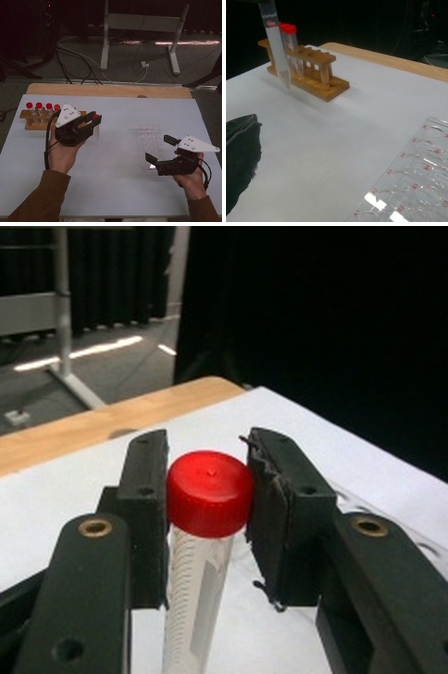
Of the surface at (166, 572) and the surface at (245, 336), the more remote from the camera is the surface at (245, 336).
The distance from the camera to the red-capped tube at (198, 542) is 0.090 metres.
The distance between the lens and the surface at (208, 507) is 0.084 metres.
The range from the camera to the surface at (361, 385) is 1.137 metres.
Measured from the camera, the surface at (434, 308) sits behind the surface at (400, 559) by 0.873 metres.
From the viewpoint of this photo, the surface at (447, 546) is 0.426 metres away.
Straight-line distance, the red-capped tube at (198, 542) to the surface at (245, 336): 1.463 metres.
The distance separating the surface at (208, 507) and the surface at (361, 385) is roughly 1.129 metres.
